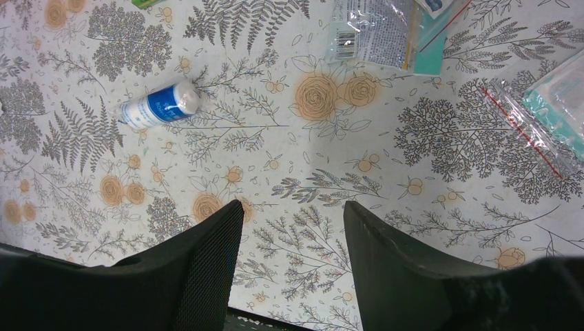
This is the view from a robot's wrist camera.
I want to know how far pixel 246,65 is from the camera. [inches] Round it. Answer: 12 inches.
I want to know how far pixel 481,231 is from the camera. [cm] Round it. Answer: 25 centimeters.
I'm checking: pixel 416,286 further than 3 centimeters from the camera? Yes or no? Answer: Yes.
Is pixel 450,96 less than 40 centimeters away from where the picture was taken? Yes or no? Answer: Yes.
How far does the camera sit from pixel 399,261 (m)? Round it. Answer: 0.07 meters.
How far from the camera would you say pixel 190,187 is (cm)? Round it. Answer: 34 centimeters.
